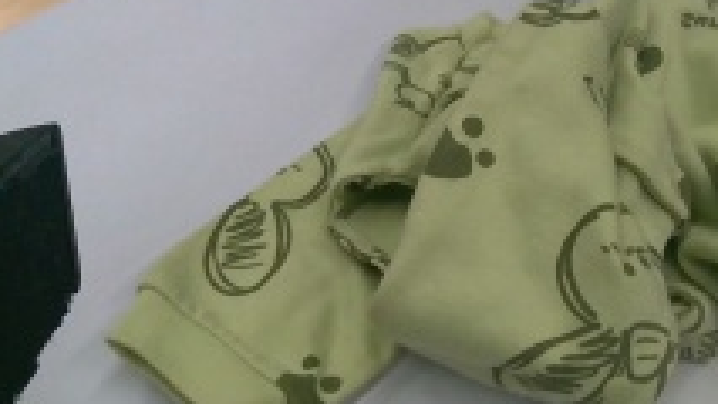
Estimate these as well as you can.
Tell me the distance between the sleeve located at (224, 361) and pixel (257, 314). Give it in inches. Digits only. 1.0
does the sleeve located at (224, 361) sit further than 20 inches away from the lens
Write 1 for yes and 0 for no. 0
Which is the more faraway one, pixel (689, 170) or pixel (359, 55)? pixel (359, 55)
